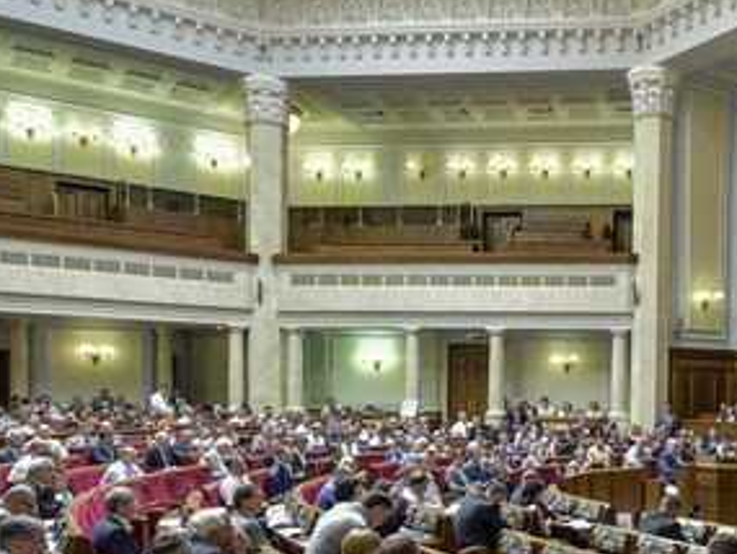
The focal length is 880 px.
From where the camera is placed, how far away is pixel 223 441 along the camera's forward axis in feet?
34.5

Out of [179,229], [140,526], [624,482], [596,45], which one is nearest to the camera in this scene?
[140,526]

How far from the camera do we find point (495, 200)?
933 inches

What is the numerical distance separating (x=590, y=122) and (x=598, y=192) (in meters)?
1.85

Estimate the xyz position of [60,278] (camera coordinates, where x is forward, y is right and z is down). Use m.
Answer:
(16.45, -5.63, 0.03)

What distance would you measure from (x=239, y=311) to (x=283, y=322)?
37.3 inches

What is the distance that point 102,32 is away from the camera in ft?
56.6

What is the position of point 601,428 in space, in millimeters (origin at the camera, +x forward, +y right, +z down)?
(15603, 4222, 2738)

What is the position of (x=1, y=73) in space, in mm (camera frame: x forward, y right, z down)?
(20445, -8270, -4578)

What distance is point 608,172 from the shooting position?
23.2 m

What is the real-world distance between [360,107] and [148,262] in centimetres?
738

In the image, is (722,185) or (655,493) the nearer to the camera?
(655,493)

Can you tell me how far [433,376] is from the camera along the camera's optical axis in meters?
22.2

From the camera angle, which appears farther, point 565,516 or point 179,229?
point 179,229

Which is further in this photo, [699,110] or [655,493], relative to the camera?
[699,110]

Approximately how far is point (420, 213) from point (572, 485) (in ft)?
48.2

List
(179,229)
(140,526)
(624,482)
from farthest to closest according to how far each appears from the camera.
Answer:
1. (179,229)
2. (624,482)
3. (140,526)

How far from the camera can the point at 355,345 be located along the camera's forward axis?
22.1m

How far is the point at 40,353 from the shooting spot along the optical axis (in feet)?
64.1

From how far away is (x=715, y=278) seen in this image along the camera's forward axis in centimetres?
1822

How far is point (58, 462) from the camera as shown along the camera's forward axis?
7754 mm

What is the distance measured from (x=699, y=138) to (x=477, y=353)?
736 cm

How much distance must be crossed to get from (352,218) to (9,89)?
8919 mm
